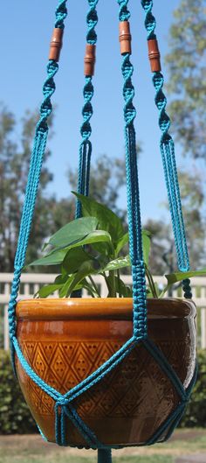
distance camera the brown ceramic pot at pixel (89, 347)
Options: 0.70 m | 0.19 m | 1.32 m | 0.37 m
1.32 m
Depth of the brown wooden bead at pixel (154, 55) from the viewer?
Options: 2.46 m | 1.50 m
1.50 m
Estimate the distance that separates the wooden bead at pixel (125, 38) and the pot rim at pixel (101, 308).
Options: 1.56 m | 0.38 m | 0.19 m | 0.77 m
0.38 m
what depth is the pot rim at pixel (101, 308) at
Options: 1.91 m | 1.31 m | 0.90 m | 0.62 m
1.31 m
